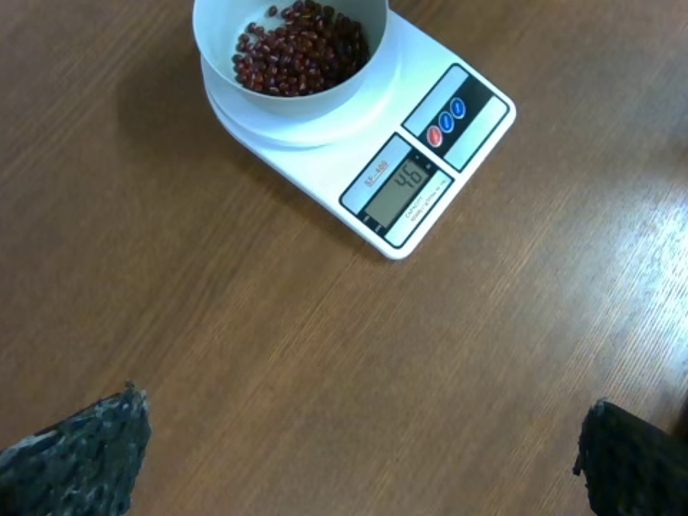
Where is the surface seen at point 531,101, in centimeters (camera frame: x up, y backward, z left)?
(12.5, -36.1, -14.9)

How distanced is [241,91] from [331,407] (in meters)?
0.211

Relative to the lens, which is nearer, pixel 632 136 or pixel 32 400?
pixel 32 400

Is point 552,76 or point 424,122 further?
point 552,76

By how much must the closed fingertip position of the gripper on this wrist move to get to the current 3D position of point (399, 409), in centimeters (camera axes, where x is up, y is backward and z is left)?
(-6.9, -22.0, -3.3)

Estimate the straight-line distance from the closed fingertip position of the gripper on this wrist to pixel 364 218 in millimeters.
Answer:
239

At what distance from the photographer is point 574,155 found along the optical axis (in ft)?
1.147

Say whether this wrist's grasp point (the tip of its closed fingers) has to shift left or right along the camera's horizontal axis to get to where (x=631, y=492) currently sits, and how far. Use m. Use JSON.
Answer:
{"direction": "right", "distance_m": 0.046}

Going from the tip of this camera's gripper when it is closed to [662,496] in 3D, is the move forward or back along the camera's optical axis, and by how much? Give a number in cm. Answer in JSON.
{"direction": "back", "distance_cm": 2.4}

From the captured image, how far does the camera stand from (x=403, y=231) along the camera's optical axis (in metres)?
0.325

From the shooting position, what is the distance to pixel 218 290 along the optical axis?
339 mm

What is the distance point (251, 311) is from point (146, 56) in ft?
0.743

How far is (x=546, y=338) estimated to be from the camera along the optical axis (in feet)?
1.053

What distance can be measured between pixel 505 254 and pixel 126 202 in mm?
283

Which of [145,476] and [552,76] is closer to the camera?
[145,476]

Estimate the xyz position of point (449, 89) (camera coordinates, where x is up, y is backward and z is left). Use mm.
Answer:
(125, -342, -79)

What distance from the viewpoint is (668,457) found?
0.069 metres

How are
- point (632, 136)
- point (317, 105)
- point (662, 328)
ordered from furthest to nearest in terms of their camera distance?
point (632, 136) → point (662, 328) → point (317, 105)

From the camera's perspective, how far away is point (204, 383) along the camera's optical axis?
12.79 inches

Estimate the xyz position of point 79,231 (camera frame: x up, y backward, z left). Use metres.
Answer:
(0.019, -0.353, 0.194)

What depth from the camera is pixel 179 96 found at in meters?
0.374

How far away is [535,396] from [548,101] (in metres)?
0.228

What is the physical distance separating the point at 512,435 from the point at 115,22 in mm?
444

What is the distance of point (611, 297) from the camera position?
32.5cm

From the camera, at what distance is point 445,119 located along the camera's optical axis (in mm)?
339

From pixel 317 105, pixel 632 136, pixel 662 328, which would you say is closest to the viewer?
pixel 317 105

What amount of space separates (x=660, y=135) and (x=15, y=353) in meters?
0.505
